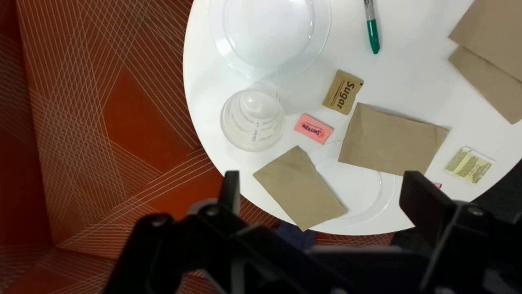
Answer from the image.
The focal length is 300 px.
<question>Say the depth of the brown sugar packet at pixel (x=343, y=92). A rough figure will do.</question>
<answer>49 cm from the camera.</answer>
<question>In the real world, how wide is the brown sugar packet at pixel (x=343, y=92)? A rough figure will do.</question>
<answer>I'd put it at 5 cm.</answer>
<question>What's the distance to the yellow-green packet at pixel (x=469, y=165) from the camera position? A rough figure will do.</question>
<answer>Depth: 52 cm.</answer>
